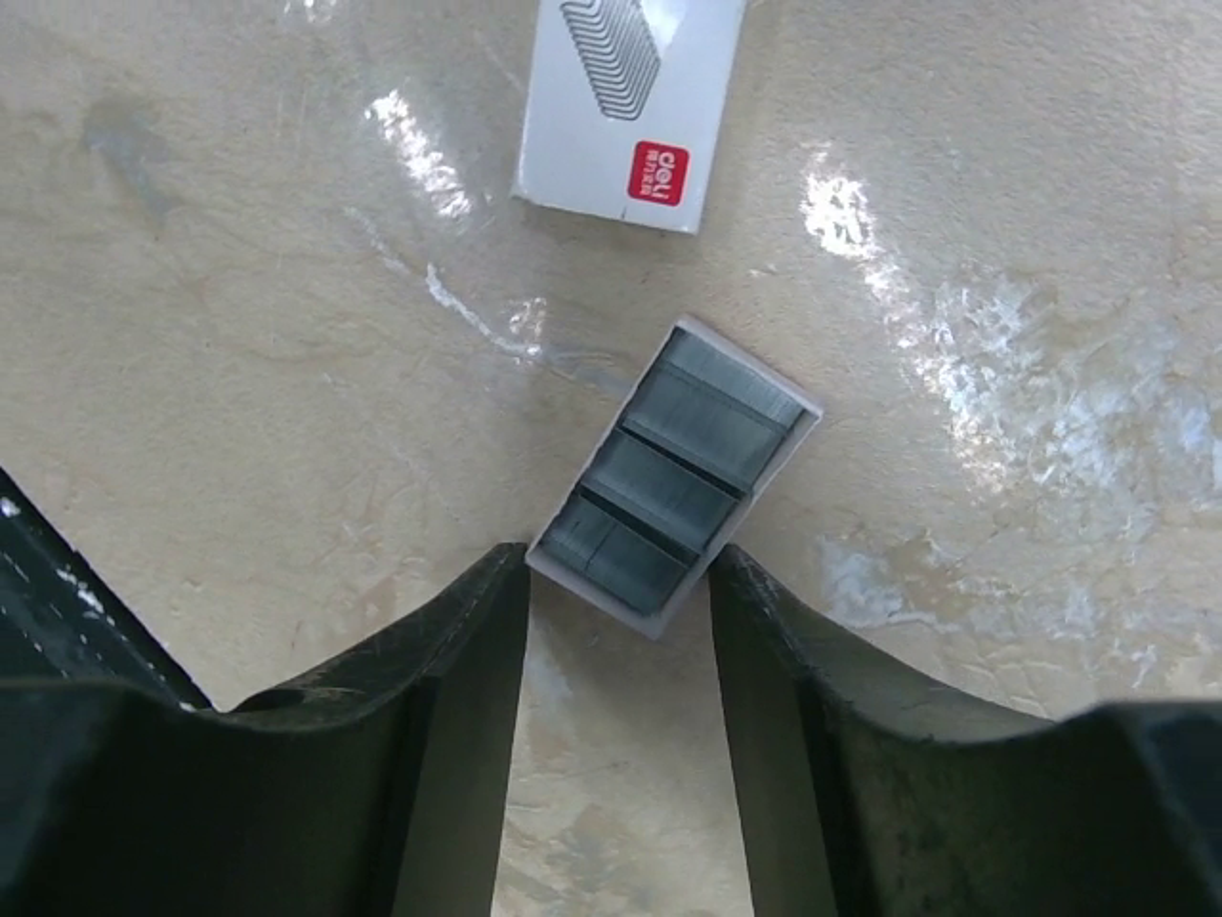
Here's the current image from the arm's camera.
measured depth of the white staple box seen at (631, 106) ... 4.4in
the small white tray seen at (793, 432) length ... 2.3in
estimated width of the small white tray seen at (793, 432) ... 1.2in
